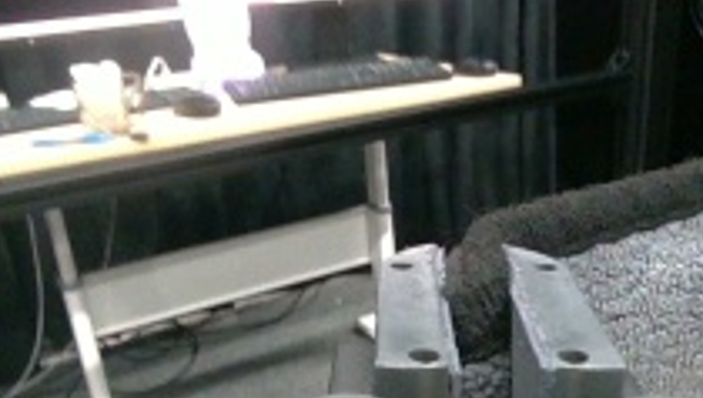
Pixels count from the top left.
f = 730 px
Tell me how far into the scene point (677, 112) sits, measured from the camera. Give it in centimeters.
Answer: 150.0 cm
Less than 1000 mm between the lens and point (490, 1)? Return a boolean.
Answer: false
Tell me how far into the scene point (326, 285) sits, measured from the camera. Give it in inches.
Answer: 89.2 in
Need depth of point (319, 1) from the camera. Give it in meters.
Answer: 1.559 m
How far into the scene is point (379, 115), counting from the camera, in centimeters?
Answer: 118.4 cm
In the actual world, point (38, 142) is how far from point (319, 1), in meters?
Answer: 0.668 m
